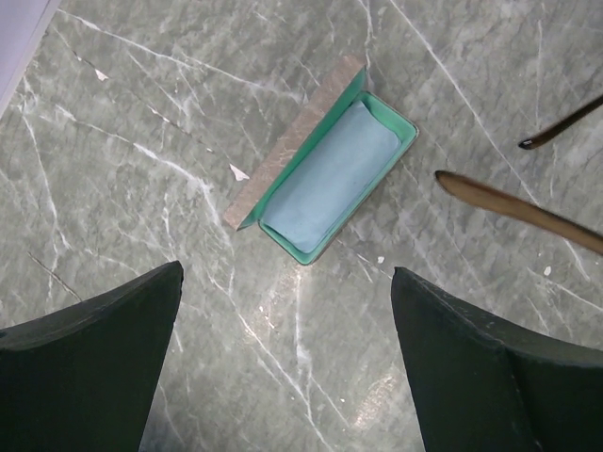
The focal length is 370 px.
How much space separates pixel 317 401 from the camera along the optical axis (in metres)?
0.36

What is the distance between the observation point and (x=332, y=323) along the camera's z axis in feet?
1.17

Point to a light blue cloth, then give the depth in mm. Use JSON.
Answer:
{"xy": [332, 171], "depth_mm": 343}

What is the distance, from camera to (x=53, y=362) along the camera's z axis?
0.237ft

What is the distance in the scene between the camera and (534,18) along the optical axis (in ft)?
1.03

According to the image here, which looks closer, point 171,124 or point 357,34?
point 357,34

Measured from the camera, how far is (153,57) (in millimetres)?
386

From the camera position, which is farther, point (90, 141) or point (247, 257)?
point (90, 141)

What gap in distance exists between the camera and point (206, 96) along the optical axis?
376 mm

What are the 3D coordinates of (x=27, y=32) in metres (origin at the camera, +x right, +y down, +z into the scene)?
(-0.310, -0.223, 0.415)

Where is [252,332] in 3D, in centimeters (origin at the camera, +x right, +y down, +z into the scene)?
(-4.8, 10.6, 37.4)

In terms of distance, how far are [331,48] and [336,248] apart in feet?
0.62

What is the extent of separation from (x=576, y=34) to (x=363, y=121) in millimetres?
189

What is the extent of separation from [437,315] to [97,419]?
8.9 centimetres

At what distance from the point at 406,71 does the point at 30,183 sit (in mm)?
429

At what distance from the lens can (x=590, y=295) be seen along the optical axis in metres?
0.31

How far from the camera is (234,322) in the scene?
37.8cm
